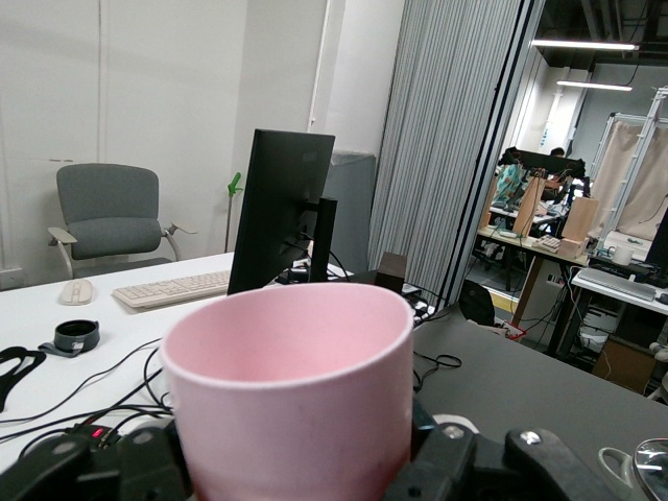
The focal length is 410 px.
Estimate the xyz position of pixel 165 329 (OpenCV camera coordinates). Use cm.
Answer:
(-38.2, 16.5, 89.4)

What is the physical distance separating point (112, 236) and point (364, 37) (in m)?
1.639

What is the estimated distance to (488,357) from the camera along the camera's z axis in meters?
1.028

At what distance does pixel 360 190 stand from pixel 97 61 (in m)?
1.504

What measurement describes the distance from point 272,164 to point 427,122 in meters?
1.846

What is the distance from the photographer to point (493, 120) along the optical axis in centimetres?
105.5

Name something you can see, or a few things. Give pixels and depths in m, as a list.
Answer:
- cup [292,402]: 0.087 m

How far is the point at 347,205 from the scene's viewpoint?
2.430 meters

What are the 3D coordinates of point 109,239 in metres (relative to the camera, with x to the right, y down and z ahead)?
(-1.063, -0.071, 1.871)

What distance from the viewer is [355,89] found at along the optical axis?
222.7cm

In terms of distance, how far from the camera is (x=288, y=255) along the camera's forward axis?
94.8cm

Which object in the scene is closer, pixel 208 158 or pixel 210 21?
pixel 210 21

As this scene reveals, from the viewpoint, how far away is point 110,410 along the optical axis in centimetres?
63.5

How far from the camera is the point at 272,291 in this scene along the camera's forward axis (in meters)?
0.148

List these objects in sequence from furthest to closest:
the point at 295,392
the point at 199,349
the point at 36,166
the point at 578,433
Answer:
the point at 36,166 → the point at 578,433 → the point at 199,349 → the point at 295,392

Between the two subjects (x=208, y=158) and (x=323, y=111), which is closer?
(x=323, y=111)

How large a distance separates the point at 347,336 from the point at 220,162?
257.7 cm

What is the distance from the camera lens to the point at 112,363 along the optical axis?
0.749m
